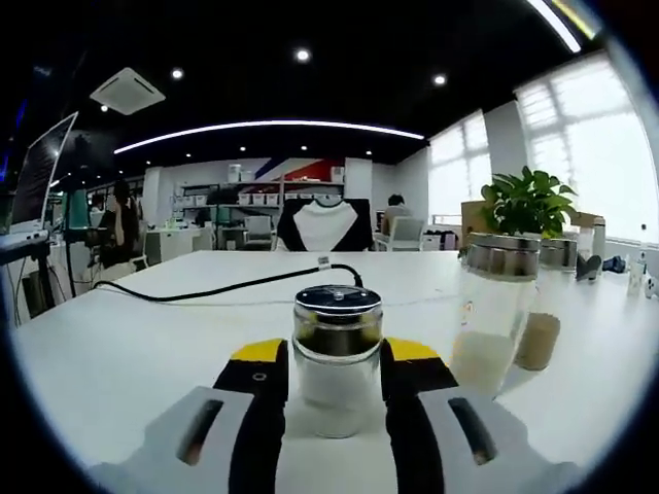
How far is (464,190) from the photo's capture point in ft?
9.29

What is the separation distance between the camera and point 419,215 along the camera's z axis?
167.80 inches

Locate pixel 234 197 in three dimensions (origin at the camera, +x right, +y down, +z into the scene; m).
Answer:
(-1.712, -0.805, 3.293)

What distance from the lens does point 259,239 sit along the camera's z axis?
4099mm

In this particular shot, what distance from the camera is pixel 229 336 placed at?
0.675 feet

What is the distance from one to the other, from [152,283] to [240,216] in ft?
15.93

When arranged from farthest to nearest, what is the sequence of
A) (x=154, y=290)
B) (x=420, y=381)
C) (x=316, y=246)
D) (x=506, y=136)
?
(x=506, y=136) > (x=316, y=246) > (x=154, y=290) > (x=420, y=381)

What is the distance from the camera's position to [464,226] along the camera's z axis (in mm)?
839

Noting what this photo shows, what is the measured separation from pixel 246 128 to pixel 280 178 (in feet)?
4.73

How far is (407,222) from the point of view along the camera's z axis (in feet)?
7.65

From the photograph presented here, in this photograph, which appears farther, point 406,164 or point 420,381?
point 406,164

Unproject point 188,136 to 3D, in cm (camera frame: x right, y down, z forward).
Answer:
(-330.5, -244.0, 357.0)

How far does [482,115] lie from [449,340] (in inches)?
132.23

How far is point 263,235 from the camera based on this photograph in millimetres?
4126

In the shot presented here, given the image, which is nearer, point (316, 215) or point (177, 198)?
point (316, 215)

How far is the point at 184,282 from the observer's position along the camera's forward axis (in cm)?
36.8

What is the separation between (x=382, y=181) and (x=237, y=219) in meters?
3.63

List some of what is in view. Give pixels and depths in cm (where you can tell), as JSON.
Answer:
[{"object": "white table", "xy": [134, 350]}, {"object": "small seasoning bottle", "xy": [337, 360], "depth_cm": 8.5}, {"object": "black cable", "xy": [220, 290]}]
